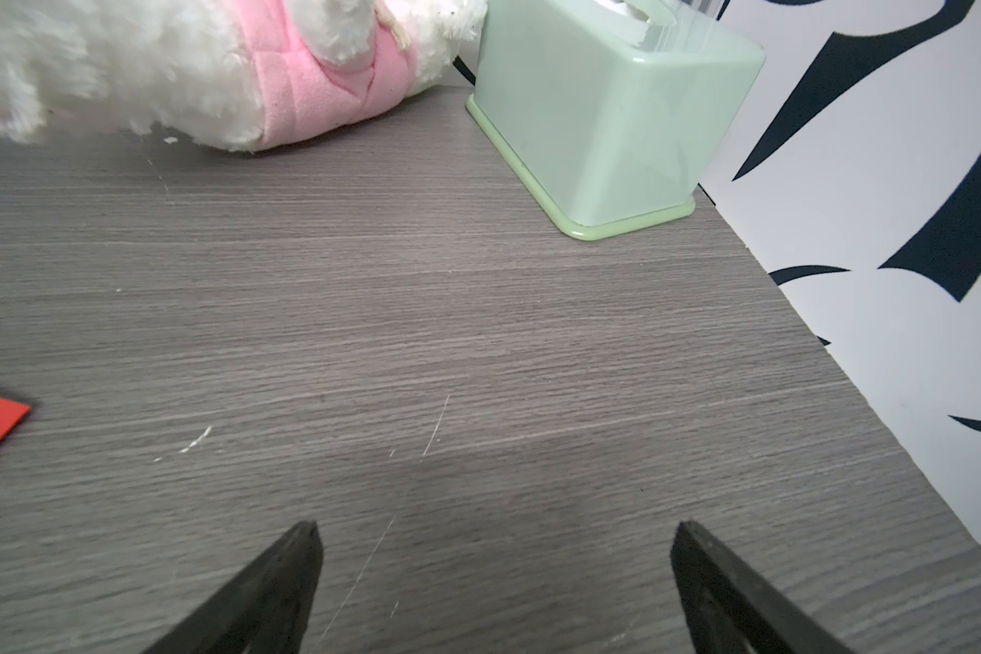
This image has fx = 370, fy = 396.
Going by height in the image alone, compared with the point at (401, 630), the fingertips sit higher.
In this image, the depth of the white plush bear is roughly 7.5 inches.
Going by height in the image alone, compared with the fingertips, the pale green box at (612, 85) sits higher.
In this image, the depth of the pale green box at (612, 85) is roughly 8.0 inches.
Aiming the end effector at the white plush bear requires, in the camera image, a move up.
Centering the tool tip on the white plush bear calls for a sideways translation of 5.2 inches left.
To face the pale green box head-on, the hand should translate 2.3 inches right and 4.4 inches up.
